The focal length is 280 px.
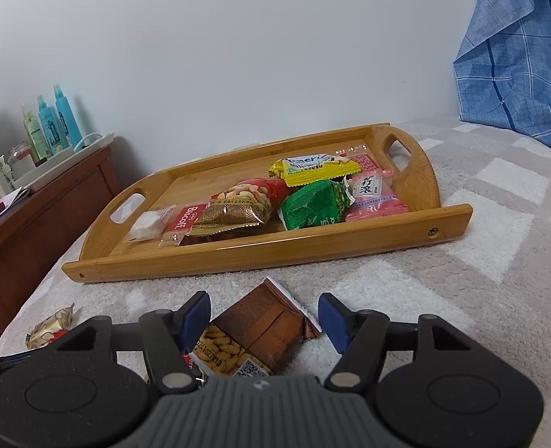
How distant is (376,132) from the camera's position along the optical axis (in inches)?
13.51

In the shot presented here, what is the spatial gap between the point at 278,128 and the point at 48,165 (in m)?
0.491

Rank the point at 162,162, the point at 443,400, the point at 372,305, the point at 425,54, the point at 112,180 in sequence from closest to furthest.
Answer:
1. the point at 443,400
2. the point at 372,305
3. the point at 425,54
4. the point at 112,180
5. the point at 162,162

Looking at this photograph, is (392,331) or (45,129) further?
(45,129)

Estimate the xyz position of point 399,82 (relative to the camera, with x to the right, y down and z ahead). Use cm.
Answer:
(26.5, -29.8, 51.7)

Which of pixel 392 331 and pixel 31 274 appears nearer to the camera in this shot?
pixel 392 331

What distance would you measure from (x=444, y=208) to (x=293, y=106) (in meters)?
0.477

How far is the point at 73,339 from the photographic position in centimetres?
6.8

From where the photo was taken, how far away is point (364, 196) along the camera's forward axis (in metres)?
0.202

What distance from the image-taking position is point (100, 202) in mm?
550

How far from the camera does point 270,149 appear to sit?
0.408 meters

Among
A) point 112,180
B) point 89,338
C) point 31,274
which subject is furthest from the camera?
point 112,180

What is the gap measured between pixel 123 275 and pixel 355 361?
233 mm

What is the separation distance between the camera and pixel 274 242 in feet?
0.630

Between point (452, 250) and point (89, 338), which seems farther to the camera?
point (452, 250)

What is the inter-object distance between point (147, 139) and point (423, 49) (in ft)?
2.219

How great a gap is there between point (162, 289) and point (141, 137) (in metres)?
0.558

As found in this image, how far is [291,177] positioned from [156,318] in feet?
0.635

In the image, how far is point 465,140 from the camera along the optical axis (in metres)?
0.337

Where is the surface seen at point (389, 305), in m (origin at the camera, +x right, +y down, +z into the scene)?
(0.068, 0.048, 0.156)

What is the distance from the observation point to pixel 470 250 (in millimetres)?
169

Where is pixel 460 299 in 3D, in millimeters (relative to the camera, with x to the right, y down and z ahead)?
(111, 44, 142)

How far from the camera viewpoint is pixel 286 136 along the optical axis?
0.613 m
